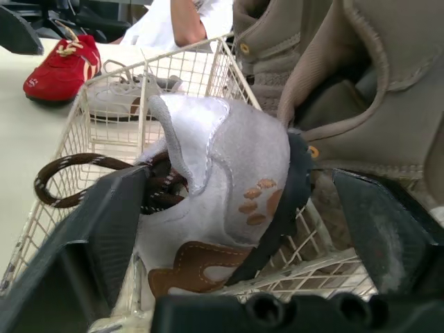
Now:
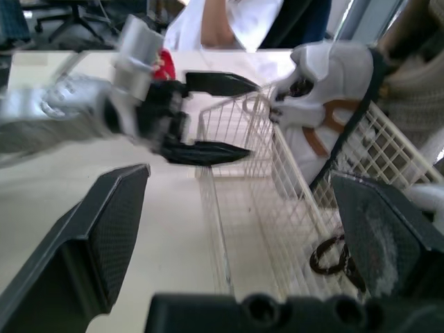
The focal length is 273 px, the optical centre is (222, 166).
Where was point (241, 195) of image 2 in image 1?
hidden
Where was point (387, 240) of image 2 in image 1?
on the gripper
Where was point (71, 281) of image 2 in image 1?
on the gripper
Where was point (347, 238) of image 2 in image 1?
on the gripper
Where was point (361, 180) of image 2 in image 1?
on the gripper
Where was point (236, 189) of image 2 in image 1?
hidden
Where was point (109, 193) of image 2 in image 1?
on the gripper
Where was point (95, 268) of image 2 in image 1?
on the gripper
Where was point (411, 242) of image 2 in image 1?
on the gripper
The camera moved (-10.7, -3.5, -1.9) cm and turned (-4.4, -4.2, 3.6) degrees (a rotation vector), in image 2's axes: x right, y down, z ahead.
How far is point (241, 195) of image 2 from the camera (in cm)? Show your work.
In image 1: hidden, so can't triangulate
Estimated depth ≈ 35.2 cm
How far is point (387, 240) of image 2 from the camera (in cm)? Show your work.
In image 1: it moves with the camera, so can't triangulate
Estimated depth ≈ 6.9 cm
